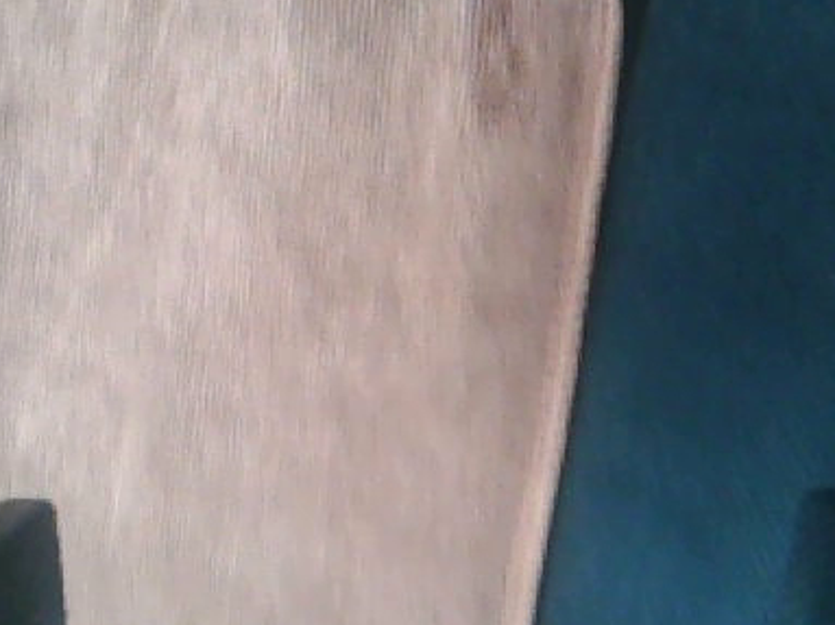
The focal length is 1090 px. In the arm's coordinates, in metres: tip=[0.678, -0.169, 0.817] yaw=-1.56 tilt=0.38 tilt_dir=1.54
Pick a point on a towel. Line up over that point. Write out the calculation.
Towel: at (164, 173)
Where the gripper would land: (581, 326)
Offset right in the image ≈ -0.086 m
Offset up in the image ≈ 0.018 m
Image right, in the arm's axes = (cos(yaw), sin(yaw)) = (cos(-1.56), sin(-1.56)) = (0.011, -1.000)
Image up, in the arm's axes = (-sin(yaw), cos(yaw)) = (1.000, 0.011)
Move = offset right × image right + offset up × image up = -0.086 × (0.011, -1.000) + 0.018 × (1.000, 0.011) = (0.017, 0.086) m
Target = tip + move = (0.678, -0.169) + (0.017, 0.086) = (0.695, -0.083) m
Length of the move = √(0.017² + 0.086²) = 0.088 m
Lined up to begin with (within 0.02 m)? 0.088 ≥ 0.02, so no
